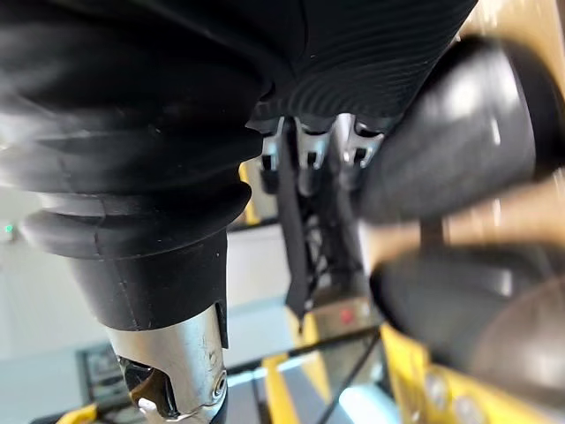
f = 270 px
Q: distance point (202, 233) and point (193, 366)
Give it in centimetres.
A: The distance is about 4.4 centimetres.
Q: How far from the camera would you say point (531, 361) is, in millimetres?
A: Estimated at 200 millimetres.
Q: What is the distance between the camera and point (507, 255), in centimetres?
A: Maybe 20.0 centimetres.
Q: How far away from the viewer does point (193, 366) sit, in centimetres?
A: About 7.9 centimetres from the camera.
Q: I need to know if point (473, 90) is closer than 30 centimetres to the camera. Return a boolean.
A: True
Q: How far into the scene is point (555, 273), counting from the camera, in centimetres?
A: Roughly 18.5 centimetres from the viewpoint.
